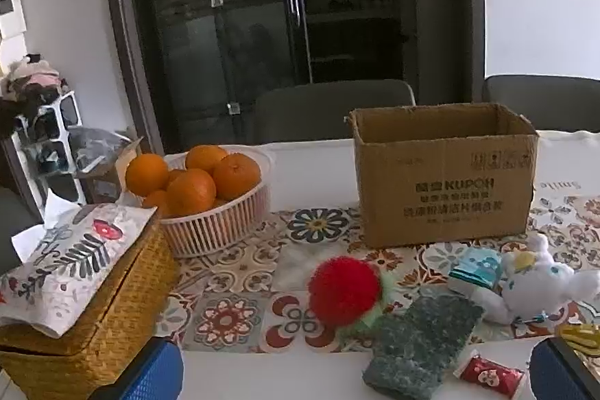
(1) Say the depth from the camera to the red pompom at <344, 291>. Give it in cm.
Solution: 43.0
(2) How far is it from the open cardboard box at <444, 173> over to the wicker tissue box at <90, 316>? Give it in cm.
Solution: 44.0
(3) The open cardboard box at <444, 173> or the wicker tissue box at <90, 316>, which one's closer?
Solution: wicker tissue box
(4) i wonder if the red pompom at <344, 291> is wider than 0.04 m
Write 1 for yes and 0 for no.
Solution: 1
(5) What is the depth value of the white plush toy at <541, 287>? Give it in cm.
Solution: 41.2
